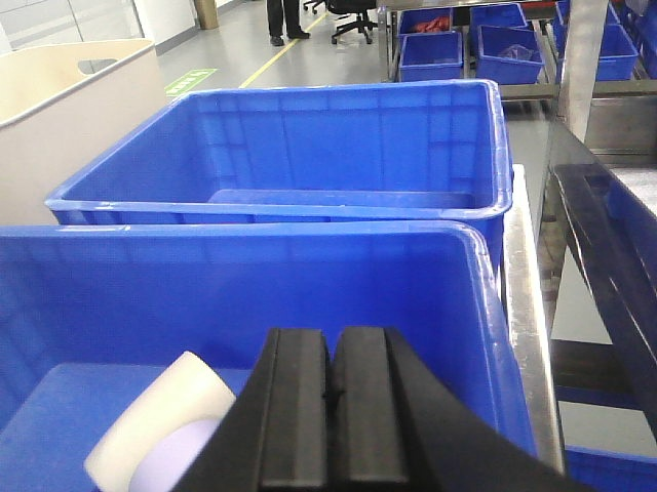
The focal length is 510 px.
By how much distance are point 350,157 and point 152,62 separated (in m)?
0.301

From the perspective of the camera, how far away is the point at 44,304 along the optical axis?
1.521ft

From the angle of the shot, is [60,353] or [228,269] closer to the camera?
[228,269]

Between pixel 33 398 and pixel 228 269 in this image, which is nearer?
pixel 228 269

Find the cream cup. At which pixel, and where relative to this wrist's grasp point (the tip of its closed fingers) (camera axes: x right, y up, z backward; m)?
[153, 419], offset (-0.123, -0.107, -0.243)

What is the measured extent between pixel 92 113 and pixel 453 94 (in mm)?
428

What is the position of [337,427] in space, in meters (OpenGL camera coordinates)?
(0.002, -0.037, -0.093)

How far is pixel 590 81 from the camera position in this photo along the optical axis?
1.965 feet

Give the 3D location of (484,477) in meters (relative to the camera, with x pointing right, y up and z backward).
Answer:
(0.021, -0.034, -0.069)

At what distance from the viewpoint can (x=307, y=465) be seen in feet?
0.246

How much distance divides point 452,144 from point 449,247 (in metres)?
0.332

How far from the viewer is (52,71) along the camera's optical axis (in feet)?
2.625

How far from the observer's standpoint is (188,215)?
1.447ft

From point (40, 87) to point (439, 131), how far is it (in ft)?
2.026

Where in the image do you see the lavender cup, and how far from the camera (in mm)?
(170,458), 330 mm

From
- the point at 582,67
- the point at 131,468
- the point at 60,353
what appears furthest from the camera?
the point at 582,67

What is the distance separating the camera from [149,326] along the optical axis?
18.10 inches

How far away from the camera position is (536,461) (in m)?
0.074

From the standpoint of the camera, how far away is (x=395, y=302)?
40.1 centimetres

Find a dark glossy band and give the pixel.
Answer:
[606, 246]
